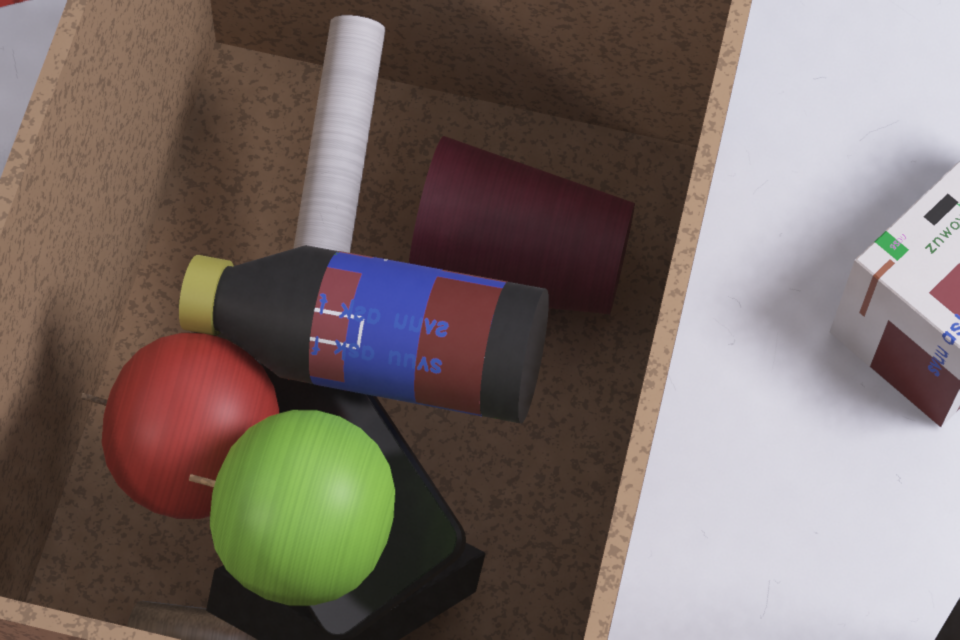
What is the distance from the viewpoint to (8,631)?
2.806ft

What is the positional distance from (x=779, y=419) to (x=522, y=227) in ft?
0.502

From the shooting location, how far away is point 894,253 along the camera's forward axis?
107.9 cm

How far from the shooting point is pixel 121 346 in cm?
112.9

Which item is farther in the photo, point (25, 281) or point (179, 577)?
point (179, 577)

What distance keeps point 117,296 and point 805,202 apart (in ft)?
1.084

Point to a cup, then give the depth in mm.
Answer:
[521, 227], 1083 mm

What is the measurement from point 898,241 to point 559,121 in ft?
0.627

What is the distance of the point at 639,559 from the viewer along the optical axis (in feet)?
3.585

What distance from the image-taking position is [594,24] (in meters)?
1.110

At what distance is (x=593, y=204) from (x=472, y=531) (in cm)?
15.6

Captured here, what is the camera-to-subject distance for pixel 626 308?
3.754ft

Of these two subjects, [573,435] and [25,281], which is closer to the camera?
[25,281]

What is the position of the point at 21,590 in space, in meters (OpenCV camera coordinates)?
(-0.199, 0.118, 1.062)

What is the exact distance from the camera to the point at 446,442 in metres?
1.112

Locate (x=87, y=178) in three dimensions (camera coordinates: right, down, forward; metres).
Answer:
(-0.163, -0.059, 1.016)

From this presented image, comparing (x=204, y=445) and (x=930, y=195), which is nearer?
(x=204, y=445)

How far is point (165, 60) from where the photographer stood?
1.107m
